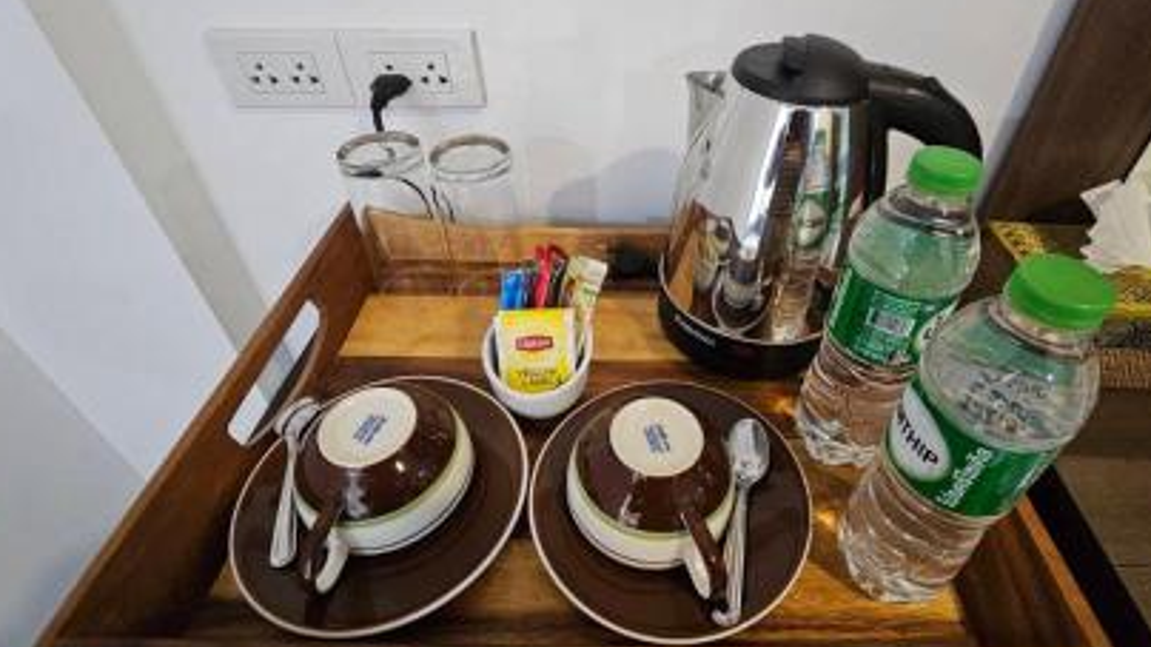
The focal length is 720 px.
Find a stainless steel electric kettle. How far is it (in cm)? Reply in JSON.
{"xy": [784, 195], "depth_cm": 37.2}
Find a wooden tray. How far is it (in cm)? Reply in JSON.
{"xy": [514, 599], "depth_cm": 33.4}
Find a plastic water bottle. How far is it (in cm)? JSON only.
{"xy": [978, 428], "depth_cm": 27.7}
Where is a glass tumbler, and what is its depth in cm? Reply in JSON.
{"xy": [397, 212], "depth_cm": 49.9}
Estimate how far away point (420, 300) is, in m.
0.489
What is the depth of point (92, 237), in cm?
54.5
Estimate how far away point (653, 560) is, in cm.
32.0
